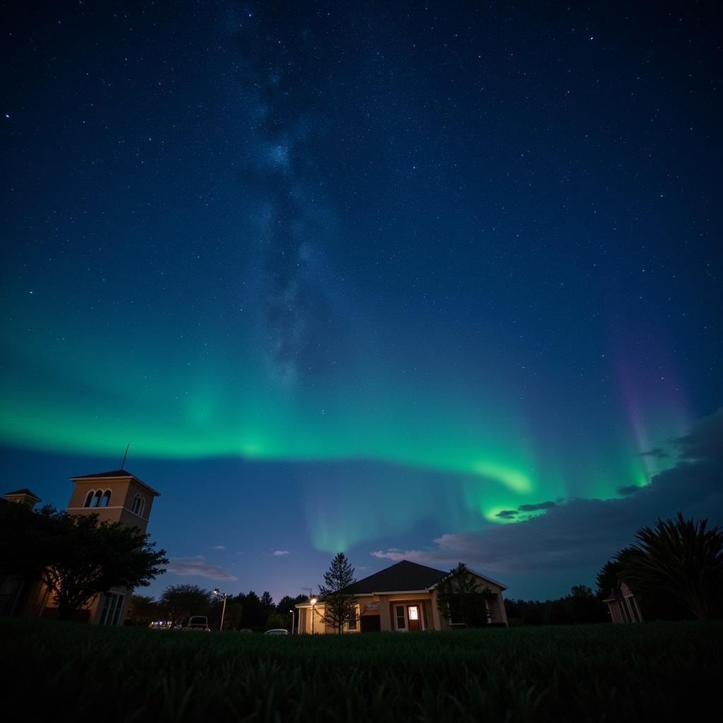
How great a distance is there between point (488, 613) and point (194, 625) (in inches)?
1352

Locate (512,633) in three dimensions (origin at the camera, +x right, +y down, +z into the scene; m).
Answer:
(2.60, 4.67, 6.52)

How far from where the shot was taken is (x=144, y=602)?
234ft

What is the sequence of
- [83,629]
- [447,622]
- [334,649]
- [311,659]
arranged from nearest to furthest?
[311,659]
[334,649]
[83,629]
[447,622]

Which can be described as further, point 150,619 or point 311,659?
point 150,619

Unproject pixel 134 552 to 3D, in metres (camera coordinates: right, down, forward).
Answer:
(-13.32, 11.20, 22.30)

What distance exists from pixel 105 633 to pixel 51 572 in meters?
23.0

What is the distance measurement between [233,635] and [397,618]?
35.3 meters

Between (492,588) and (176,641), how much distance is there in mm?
37824

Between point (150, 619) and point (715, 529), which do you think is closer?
point (715, 529)

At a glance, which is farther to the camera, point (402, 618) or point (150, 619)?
point (150, 619)

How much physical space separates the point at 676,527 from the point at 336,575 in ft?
85.5

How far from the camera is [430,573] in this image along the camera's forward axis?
125ft

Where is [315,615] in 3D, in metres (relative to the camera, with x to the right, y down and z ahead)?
(-4.87, 26.71, 40.00)

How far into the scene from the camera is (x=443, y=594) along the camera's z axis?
24562 mm

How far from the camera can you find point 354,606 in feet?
107

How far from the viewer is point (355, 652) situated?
3672mm

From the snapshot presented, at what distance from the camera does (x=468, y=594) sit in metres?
23.8

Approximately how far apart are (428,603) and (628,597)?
52.7 feet

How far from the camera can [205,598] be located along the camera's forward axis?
7256 centimetres

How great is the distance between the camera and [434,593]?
1308 inches

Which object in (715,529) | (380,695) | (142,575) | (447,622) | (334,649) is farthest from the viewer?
(447,622)

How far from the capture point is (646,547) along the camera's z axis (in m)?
10.5
